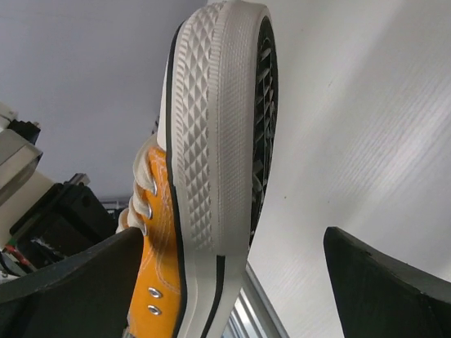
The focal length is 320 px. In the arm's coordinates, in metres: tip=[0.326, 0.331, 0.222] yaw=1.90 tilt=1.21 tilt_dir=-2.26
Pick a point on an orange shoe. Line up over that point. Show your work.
Orange shoe: pixel (202, 170)
Spot straight below the gripper: (428, 220)
Error right in the image ≈ 0.026 m (measured parallel to the ground, though from here the point appears left of the landing spot)
Error up in the image ≈ 0.025 m
Image right, in the arm's axes = (cos(yaw), sin(yaw)) = (cos(1.90), sin(1.90)) = (-0.323, 0.946)
Image up, in the arm's axes = (-sin(yaw), cos(yaw)) = (-0.946, -0.323)
Move = error right · image right + error up · image up = 0.026 · (-0.323, 0.946) + 0.025 · (-0.946, -0.323) = (-0.032, 0.017) m
Goal = tip + move = (0.326, 0.331) + (-0.032, 0.017) = (0.294, 0.348) m
Length of the move = √((-0.032)² + 0.017²) = 0.036 m
Lined up already (within 0.02 m)? 0.036 ≥ 0.02, so no
